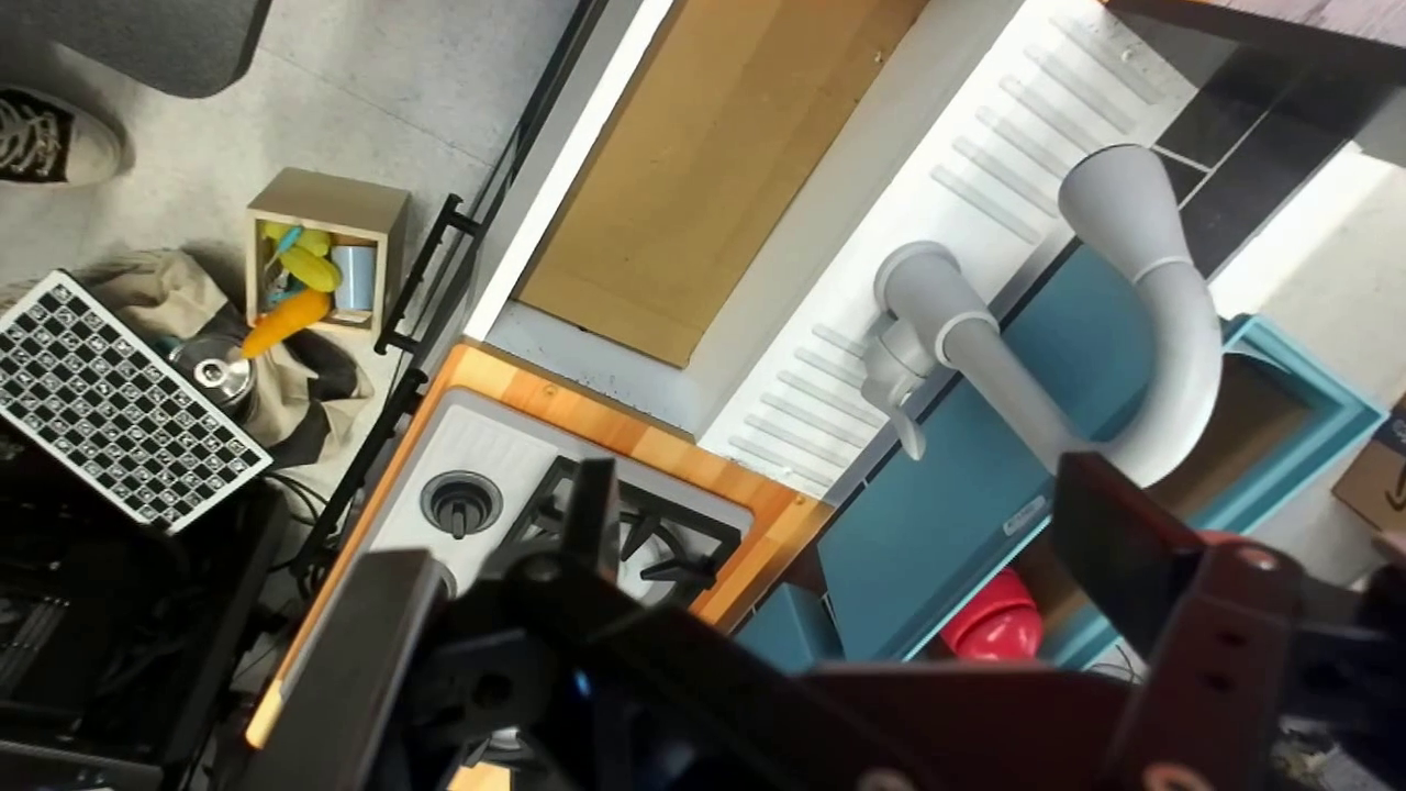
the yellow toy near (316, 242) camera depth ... 88cm.
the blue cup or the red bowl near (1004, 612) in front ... The red bowl.
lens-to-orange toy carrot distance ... 90cm.
